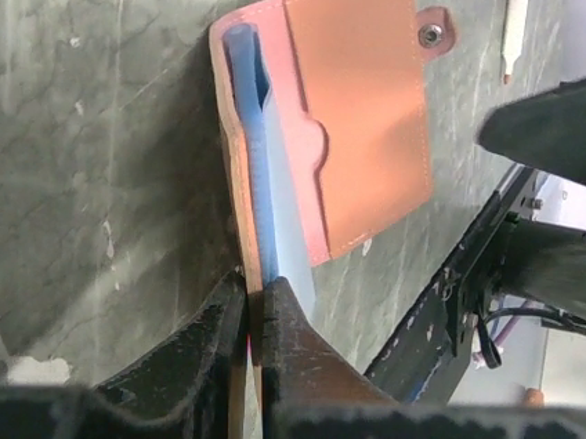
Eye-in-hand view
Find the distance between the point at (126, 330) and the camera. 16.8 cm
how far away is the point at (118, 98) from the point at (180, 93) 2.2 cm
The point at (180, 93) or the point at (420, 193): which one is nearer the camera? The point at (180, 93)
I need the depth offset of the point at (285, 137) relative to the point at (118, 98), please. 4.8 cm
